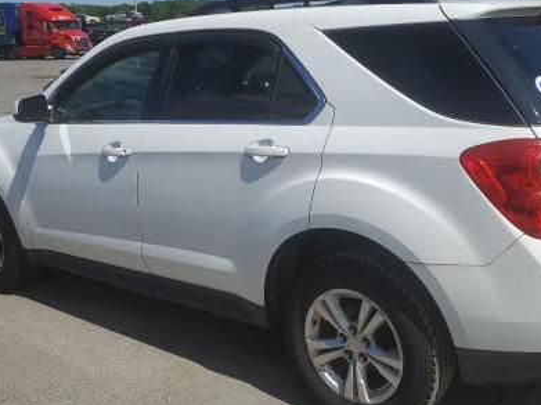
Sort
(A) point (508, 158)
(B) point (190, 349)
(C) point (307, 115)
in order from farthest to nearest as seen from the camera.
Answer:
(B) point (190, 349), (C) point (307, 115), (A) point (508, 158)

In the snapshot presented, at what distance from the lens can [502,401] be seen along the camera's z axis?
10.6 feet

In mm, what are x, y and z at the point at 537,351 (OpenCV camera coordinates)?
(949, 532, 2489)

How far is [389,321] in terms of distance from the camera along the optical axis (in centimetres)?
278

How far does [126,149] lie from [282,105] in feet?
3.34

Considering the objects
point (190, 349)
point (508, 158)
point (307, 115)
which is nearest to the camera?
point (508, 158)

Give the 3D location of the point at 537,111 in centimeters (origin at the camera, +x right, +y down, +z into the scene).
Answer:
(96, -33, 253)

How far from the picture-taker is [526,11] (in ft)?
9.20

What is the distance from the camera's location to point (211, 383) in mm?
3596

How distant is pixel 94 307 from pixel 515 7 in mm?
3223

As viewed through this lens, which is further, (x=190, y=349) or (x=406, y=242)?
(x=190, y=349)

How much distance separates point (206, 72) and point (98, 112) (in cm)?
88

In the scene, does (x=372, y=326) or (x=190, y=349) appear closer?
(x=372, y=326)

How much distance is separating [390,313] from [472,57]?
40.1 inches

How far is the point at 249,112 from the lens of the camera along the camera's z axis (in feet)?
10.8

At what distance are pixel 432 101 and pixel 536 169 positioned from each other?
19.0 inches

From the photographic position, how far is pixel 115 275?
4070mm

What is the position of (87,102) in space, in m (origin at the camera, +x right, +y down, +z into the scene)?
(-1.04, -0.57, 4.24)

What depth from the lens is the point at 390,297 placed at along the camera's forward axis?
8.98 feet

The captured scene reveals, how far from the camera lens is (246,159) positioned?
3.19 meters

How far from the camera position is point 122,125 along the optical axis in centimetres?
389

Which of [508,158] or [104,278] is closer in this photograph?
[508,158]

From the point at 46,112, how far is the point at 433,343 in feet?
9.03
